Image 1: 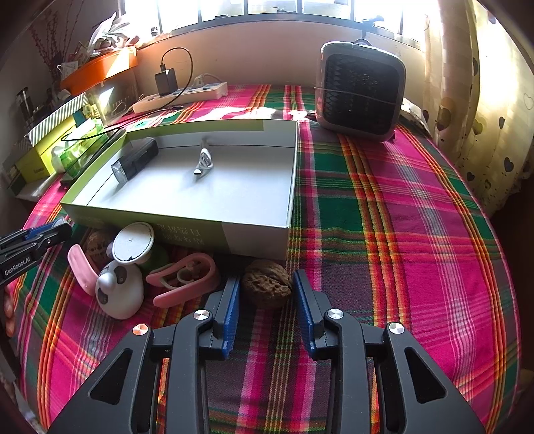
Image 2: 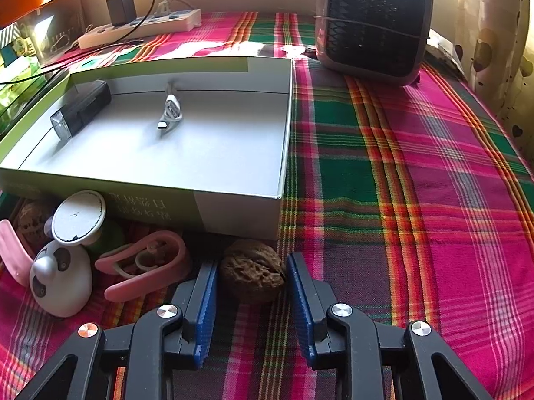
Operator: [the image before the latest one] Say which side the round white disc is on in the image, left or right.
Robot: left
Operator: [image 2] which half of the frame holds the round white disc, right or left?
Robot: left
